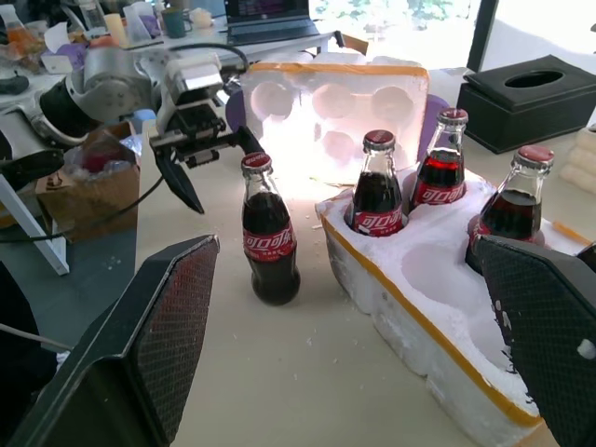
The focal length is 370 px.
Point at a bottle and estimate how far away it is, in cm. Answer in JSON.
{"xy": [270, 239], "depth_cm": 35.5}
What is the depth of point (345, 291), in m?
0.42
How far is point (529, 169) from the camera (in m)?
0.29
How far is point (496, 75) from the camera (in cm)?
65.4
